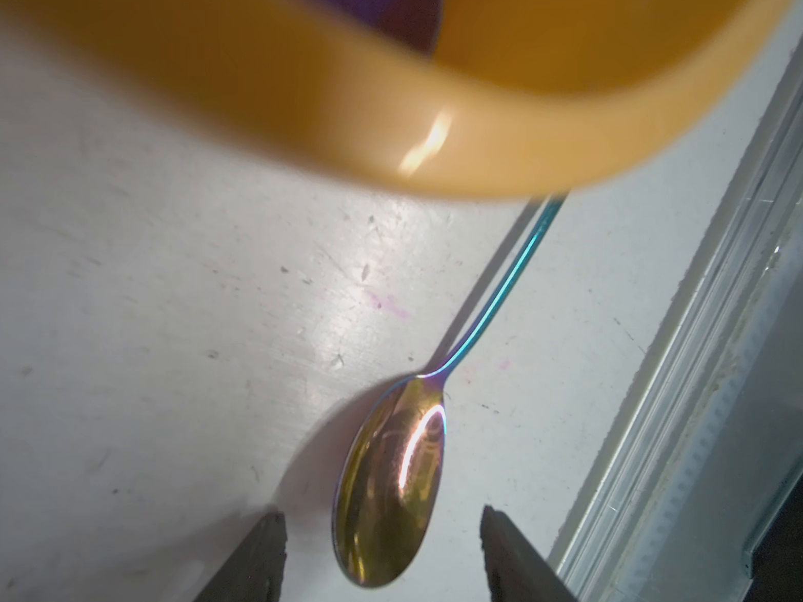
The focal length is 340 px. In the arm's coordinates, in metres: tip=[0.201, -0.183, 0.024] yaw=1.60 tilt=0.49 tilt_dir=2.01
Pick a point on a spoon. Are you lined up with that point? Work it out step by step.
Spoon: pixel (396, 468)
Where the gripper would land: (368, 520)
Offset right in the image ≈ 0.009 m
Offset up in the image ≈ 0.012 m
Image right, in the arm's axes = (cos(yaw), sin(yaw)) = (cos(1.60), sin(1.60)) = (-0.029, 1.000)
Image up, in the arm's axes = (-sin(yaw), cos(yaw)) = (-1.000, -0.029)
Move = offset right × image right + offset up × image up = 0.009 × (-0.029, 1.000) + 0.012 × (-1.000, -0.029) = (-0.012, 0.009) m
Goal = tip + move = (0.201, -0.183) + (-0.012, 0.009) = (0.189, -0.174) m
Distance to move = √((-0.012)² + 0.009²) = 0.015 m
Lined up (within 0.02 m)? 0.015 < 0.02, so yes
